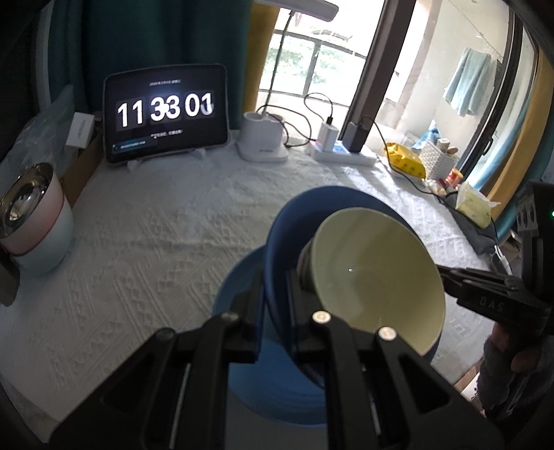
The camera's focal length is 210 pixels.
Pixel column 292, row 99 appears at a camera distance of 1746 mm.
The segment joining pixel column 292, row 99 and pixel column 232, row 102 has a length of 1643 mm.
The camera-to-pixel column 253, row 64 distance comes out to 340 mm.
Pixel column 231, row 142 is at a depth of 430 mm.
